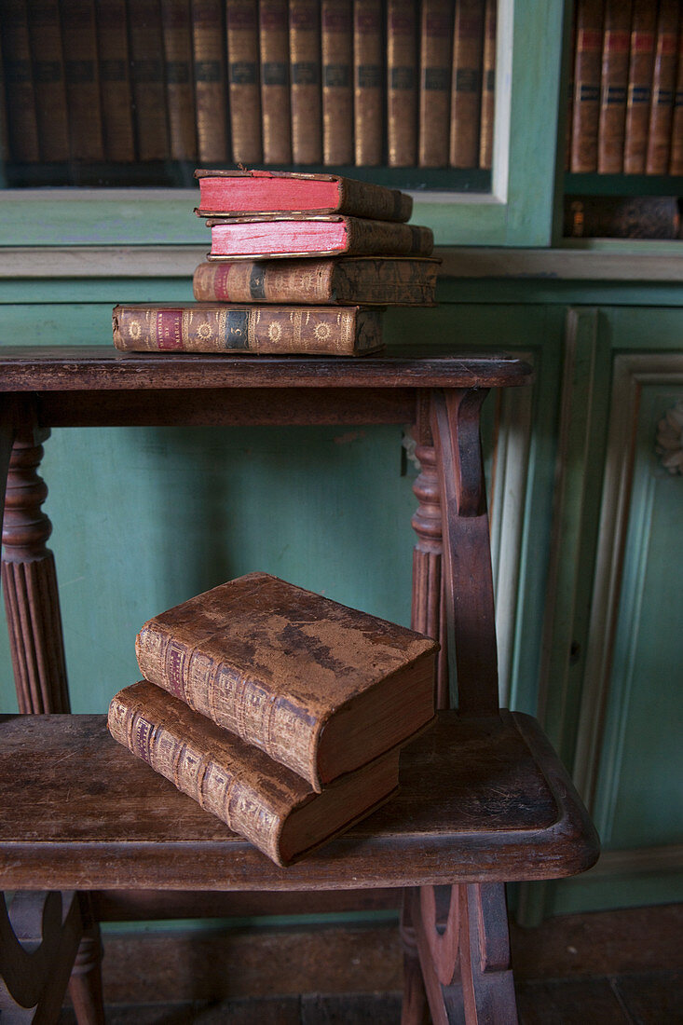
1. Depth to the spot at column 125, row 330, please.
33.9 inches from the camera.
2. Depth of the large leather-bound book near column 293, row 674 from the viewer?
Roughly 28.4 inches.
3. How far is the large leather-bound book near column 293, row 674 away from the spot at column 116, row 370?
Somewhere around 10.9 inches.
